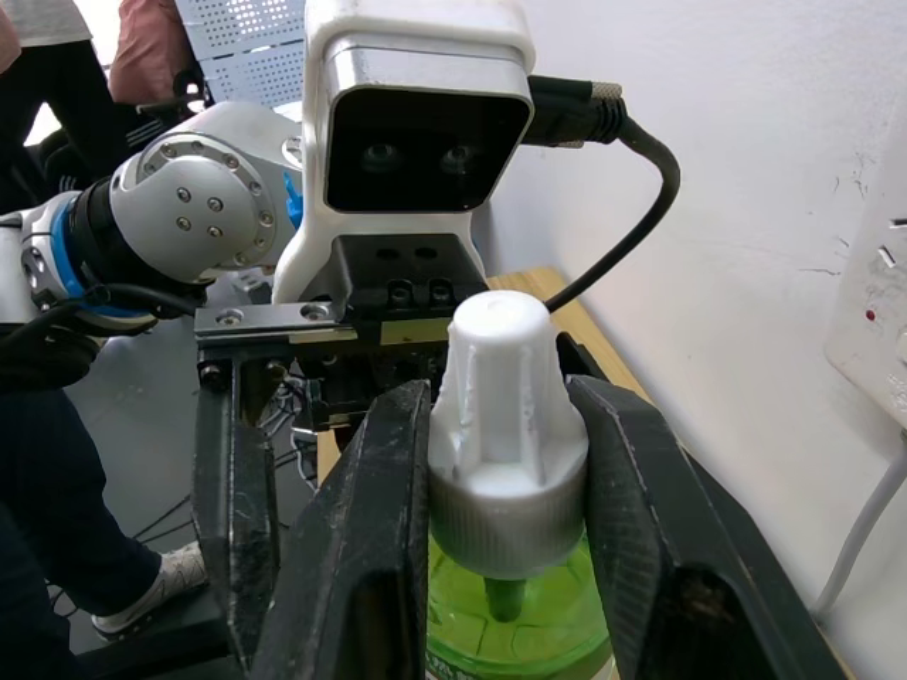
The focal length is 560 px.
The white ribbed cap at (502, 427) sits 0.078 m from the camera.
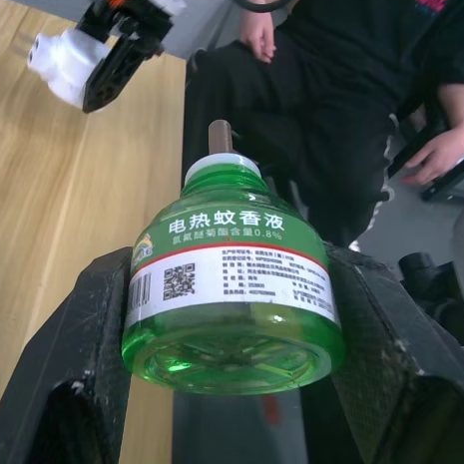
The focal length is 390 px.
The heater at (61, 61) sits 0.296 m from the camera.
